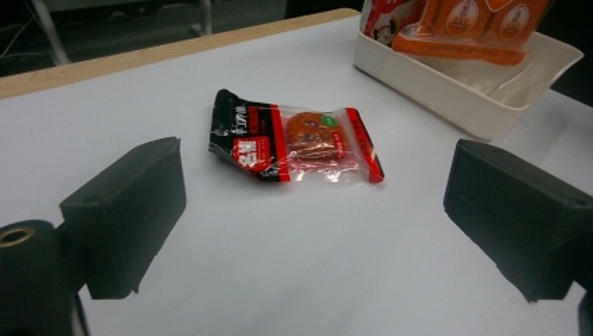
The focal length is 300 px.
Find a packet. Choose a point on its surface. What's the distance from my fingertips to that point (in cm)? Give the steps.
Where the fingertips would meet: pixel (309, 155), depth: about 10.8 cm
Packet: pixel (288, 143), depth: about 27.8 cm
Ahead = object depth - fingertip depth = 27.8 - 10.8 = 17.0 cm
Right of the fingertips: about -1.2 cm
Down from the fingertips: about -1.8 cm
Straight-line distance = sqrt(ahead^2 + right^2 + down^2) = sqrt(17.0^2 + (-1.2)^2 + (-1.8)^2) = 17.1 cm
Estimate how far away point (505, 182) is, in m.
0.074
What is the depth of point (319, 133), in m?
0.287
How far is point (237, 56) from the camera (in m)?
0.408
